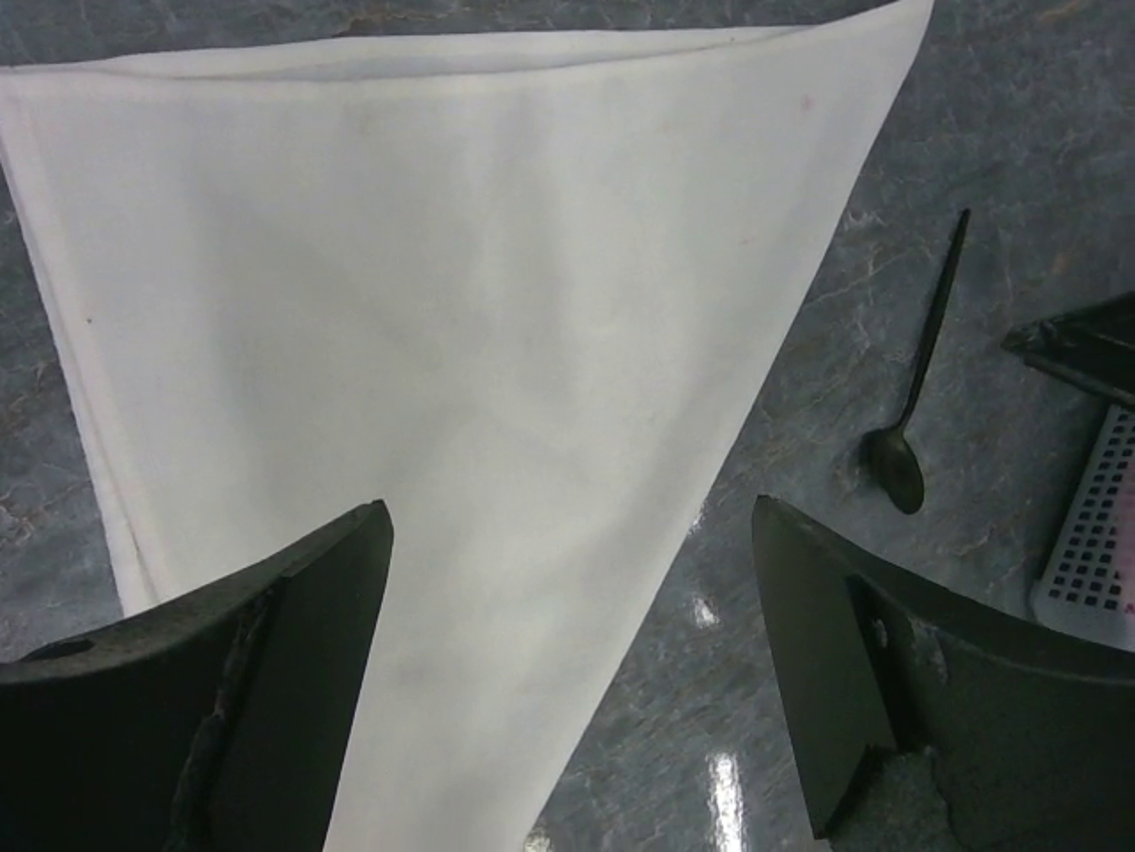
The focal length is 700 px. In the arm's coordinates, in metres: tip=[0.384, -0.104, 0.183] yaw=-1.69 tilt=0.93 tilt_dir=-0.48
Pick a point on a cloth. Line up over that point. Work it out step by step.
Cloth: pixel (479, 283)
Where the gripper would land: (410, 461)
Error right in the picture ≈ 0.032 m
Error up in the picture ≈ 0.079 m
Picture right, in the arm's axes = (cos(yaw), sin(yaw)) = (cos(-1.69), sin(-1.69)) = (-0.119, -0.993)
Picture up, in the arm's axes = (-sin(yaw), cos(yaw)) = (0.993, -0.119)
Move = error right * picture right + error up * picture up = 0.032 * (-0.119, -0.993) + 0.079 * (0.993, -0.119) = (0.075, -0.041) m
Target = tip + move = (0.384, -0.104) + (0.075, -0.041) = (0.459, -0.145) m
Length of the move = sqrt(0.075^2 + (-0.041)^2) = 0.085 m
Lined up to begin with (within 0.02 m)? 0.085 >= 0.02, so no
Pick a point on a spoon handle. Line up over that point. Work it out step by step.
Spoon handle: pixel (944, 288)
Where the gripper would land: (410, 461)
Error right in the picture ≈ 0.343 m
Error up in the picture ≈ 0.097 m
Picture right, in the arm's axes = (cos(yaw), sin(yaw)) = (cos(-1.69), sin(-1.69)) = (-0.119, -0.993)
Picture up, in the arm's axes = (-sin(yaw), cos(yaw)) = (0.993, -0.119)
Move = error right * picture right + error up * picture up = 0.343 * (-0.119, -0.993) + 0.097 * (0.993, -0.119) = (0.056, -0.352) m
Target = tip + move = (0.384, -0.104) + (0.056, -0.352) = (0.440, -0.456) m
Length of the move = sqrt(0.056^2 + (-0.352)^2) = 0.356 m
Lined up to begin with (within 0.02 m)? 0.356 >= 0.02, so no
